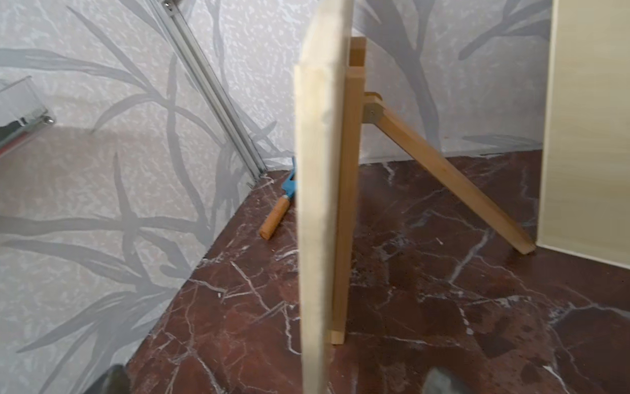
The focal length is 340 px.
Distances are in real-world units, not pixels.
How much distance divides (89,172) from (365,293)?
453 millimetres

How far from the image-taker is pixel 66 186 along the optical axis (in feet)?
1.587

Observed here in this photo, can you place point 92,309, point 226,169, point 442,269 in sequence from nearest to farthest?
1. point 442,269
2. point 92,309
3. point 226,169

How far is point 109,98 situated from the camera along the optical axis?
53.5 centimetres

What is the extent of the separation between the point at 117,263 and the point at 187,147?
240mm

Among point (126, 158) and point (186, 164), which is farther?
point (186, 164)

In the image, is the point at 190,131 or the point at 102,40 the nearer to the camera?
the point at 102,40

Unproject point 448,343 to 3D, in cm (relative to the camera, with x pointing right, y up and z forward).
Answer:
(12.4, -13.1, 35.0)

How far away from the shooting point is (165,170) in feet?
2.033

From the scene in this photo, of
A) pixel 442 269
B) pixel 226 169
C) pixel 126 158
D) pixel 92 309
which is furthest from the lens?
pixel 226 169

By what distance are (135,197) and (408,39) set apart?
1.641 feet

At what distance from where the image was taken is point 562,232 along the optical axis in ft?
0.917

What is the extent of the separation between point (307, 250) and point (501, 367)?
1.008 feet

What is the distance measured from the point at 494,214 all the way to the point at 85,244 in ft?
1.840

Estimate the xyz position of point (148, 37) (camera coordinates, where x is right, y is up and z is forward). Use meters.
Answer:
(-0.308, 0.274, 0.587)

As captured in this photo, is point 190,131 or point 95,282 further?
point 190,131

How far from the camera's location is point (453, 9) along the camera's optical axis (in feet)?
1.479

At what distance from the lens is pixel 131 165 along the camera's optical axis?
1.854 feet

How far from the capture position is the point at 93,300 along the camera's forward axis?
1.694 feet

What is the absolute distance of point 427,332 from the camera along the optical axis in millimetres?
365

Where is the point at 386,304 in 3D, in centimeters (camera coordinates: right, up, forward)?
(7.8, -11.3, 40.4)

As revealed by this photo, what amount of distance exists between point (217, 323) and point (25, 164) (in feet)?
1.139

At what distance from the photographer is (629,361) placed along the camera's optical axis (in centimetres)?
29.4
